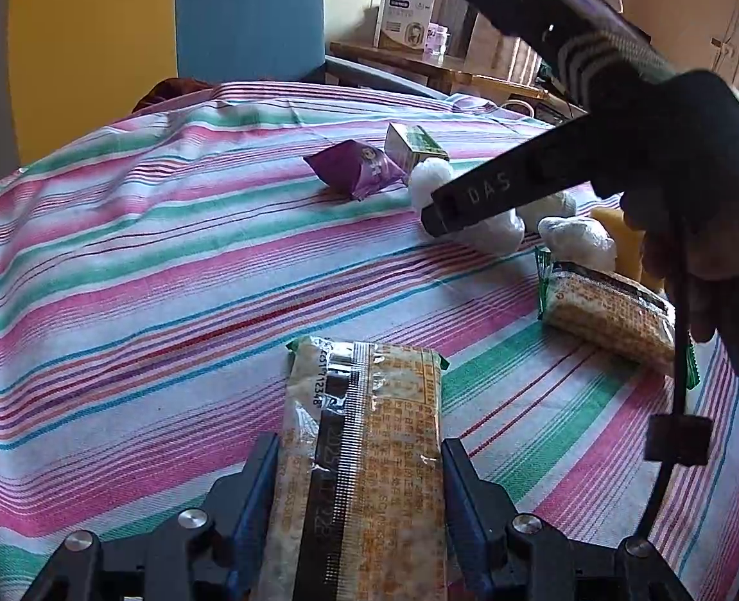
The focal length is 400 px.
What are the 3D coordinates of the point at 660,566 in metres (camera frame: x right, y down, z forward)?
(0.060, 0.051, 0.049)

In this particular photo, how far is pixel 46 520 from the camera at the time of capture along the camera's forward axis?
0.077m

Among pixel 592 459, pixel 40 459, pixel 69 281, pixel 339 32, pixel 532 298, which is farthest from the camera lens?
pixel 339 32

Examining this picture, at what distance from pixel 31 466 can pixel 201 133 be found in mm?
289

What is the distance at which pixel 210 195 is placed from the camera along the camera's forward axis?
0.240 metres

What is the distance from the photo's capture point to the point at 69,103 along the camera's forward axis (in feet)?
1.811

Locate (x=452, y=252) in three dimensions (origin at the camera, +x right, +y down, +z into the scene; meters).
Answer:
(0.049, -0.029, 0.231)

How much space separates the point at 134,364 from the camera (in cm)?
13.1

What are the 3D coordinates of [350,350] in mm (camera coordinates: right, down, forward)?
(-6, 16, 128)

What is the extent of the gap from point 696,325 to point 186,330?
20.5 centimetres

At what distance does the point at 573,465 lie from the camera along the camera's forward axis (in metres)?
0.128

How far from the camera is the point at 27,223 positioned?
0.191 metres

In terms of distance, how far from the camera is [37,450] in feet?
0.309

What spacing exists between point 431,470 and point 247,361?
0.081 meters

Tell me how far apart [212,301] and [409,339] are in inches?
3.47

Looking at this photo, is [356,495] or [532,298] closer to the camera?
[356,495]

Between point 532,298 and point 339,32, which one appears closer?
point 532,298

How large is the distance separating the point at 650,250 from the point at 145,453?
19.6 centimetres

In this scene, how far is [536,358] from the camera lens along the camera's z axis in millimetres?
172

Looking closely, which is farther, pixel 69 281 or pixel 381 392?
pixel 69 281

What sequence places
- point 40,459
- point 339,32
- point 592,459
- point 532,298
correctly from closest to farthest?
1. point 40,459
2. point 592,459
3. point 532,298
4. point 339,32

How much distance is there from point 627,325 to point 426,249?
121mm

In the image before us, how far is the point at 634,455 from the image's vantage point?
0.133m
